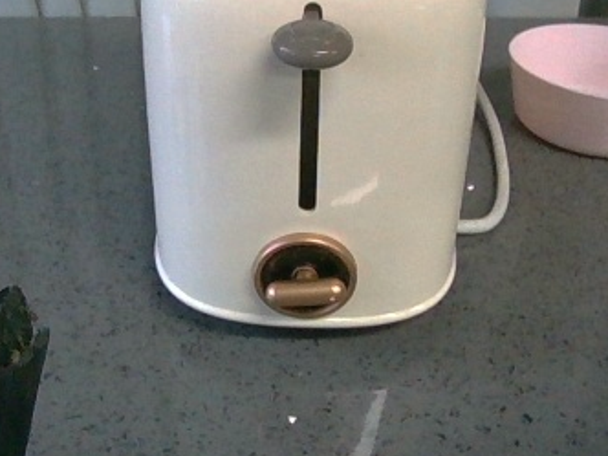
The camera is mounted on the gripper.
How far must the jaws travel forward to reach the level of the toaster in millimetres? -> 122 mm
